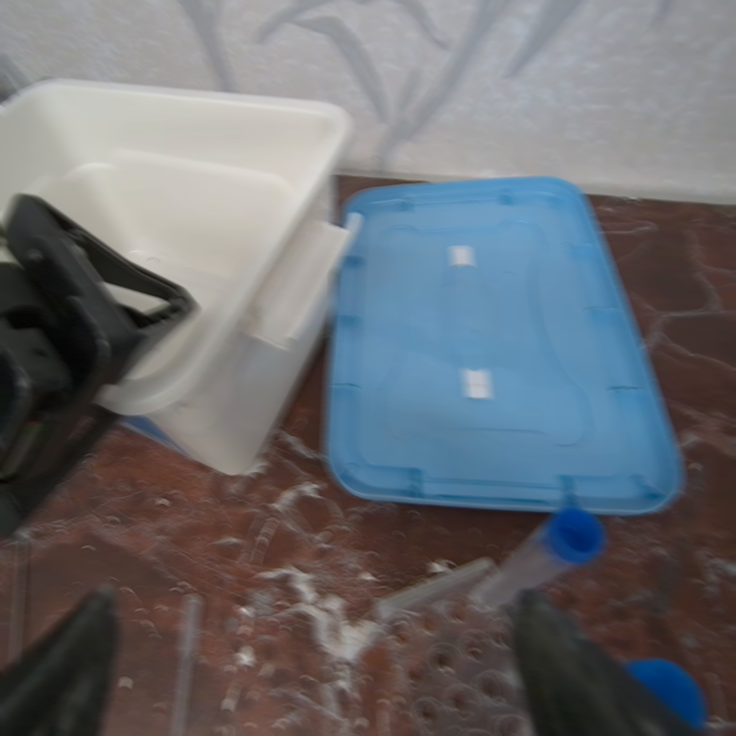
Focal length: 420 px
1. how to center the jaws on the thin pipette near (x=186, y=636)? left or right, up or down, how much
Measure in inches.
left by 3.2, then down by 7.6
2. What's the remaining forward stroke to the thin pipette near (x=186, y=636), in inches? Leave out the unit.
4.6
